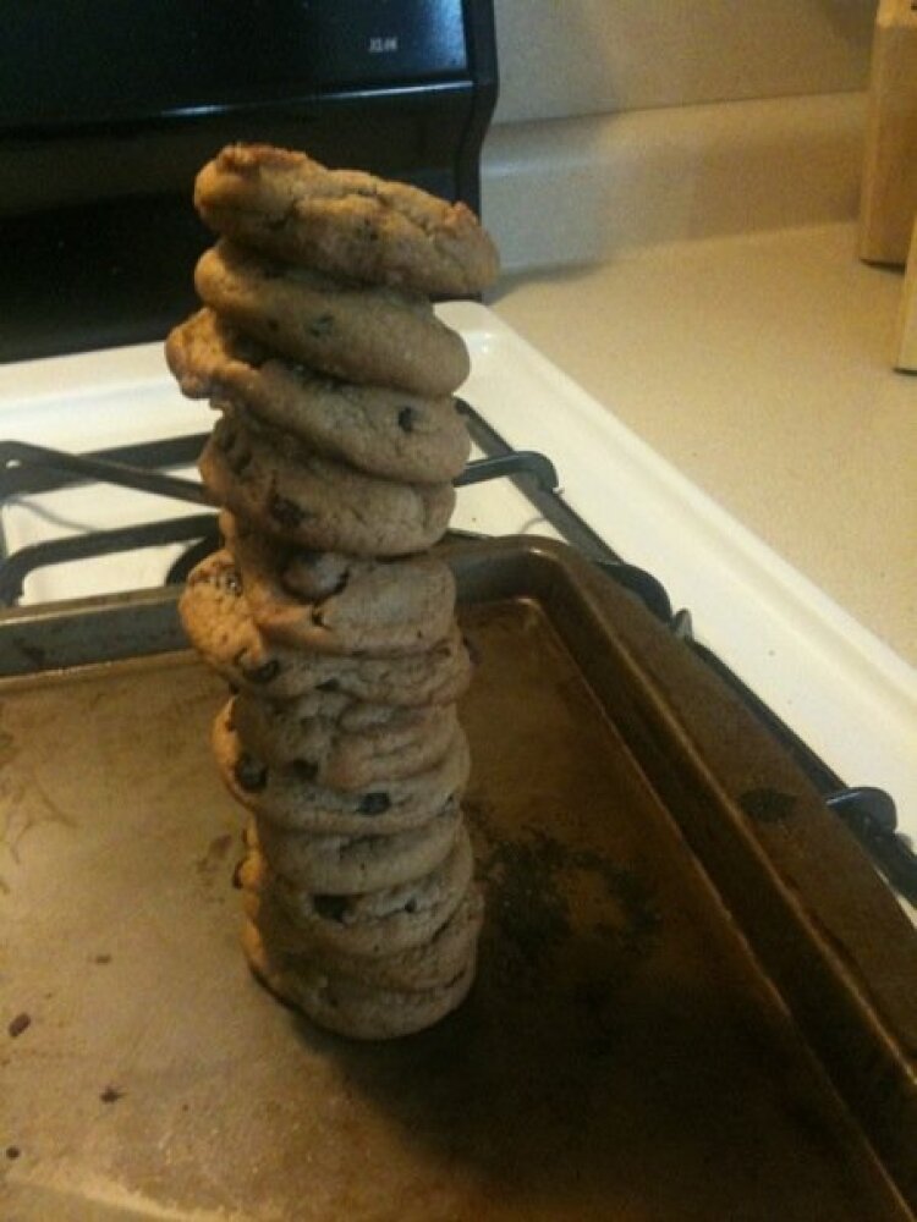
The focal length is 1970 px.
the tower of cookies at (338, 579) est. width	2.6 inches
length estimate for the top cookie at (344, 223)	2.8 inches
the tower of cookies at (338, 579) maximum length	8.6 inches
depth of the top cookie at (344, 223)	17.7 inches
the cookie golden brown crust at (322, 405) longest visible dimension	3.0 inches
